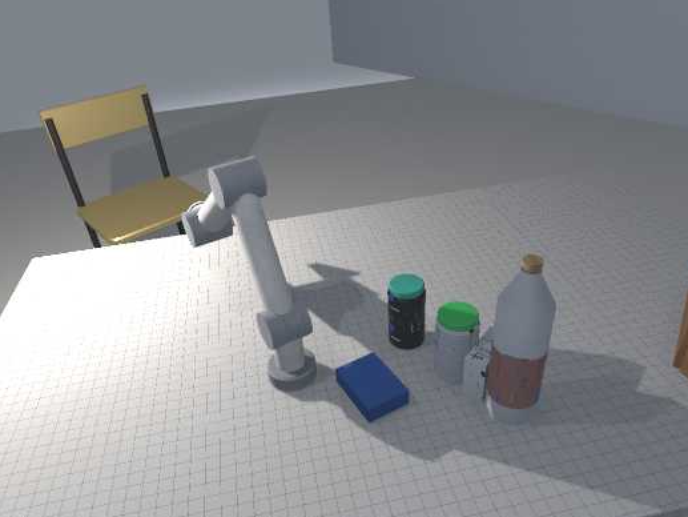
The distance from the camera to the jar located at (406, 311) is 40.7 inches.
Relative to the camera, the box located at (371, 387) sits at a depth of 37.9 inches.
Out of the bottle located at (519, 344) and the surface at (282, 315), the one further from the camera is the surface at (282, 315).
The direct distance between the jar located at (406, 311) and the surface at (570, 259) works out to 21.5 inches.
Checking the surface at (551, 369) against the surface at (433, 292), the one with less depth is the surface at (551, 369).
